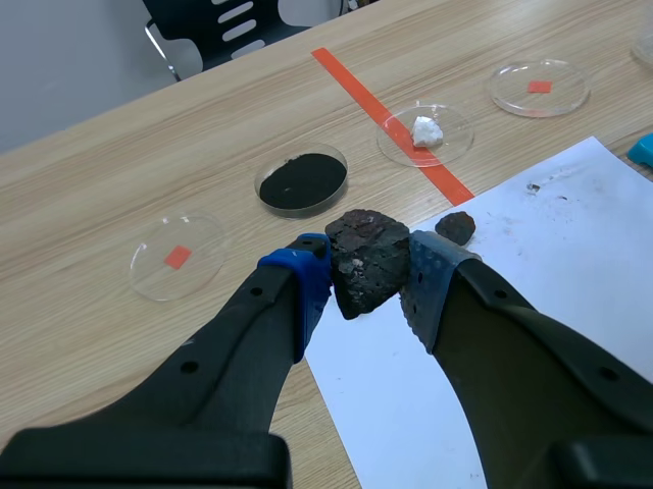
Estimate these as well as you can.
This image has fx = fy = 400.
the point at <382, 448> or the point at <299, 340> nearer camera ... the point at <299, 340>
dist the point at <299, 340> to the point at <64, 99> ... 111 cm
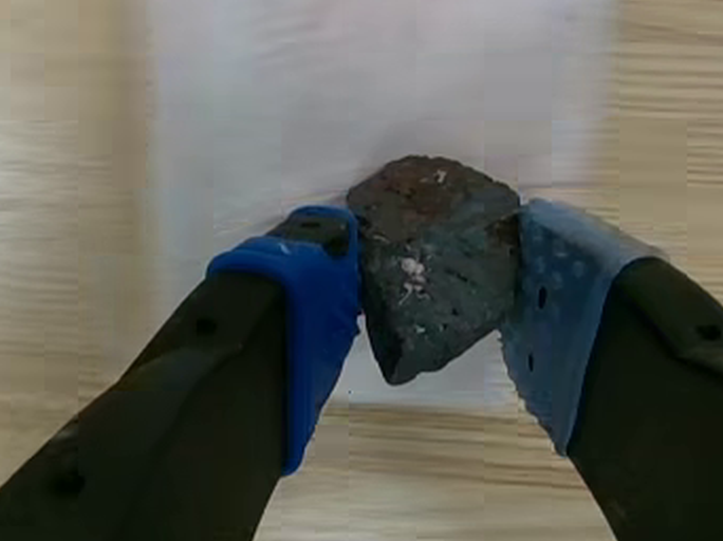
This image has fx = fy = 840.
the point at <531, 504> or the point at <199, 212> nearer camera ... the point at <199, 212>
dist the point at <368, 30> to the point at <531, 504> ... 9 cm
